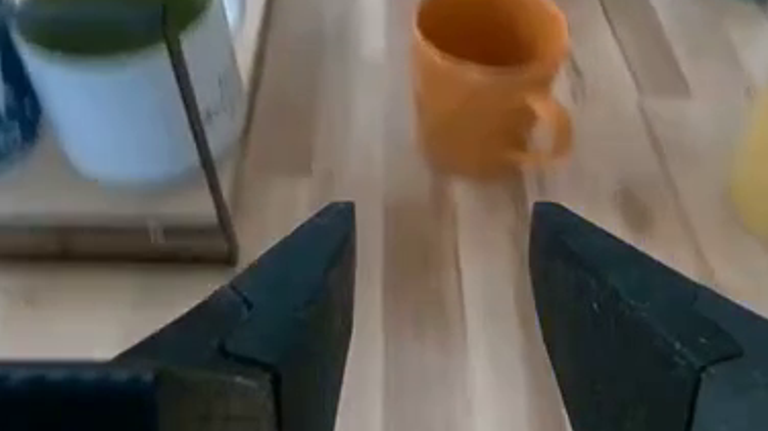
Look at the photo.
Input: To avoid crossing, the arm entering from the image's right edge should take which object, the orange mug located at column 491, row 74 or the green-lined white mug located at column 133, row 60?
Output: the orange mug
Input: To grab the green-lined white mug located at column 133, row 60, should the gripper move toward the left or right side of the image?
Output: left
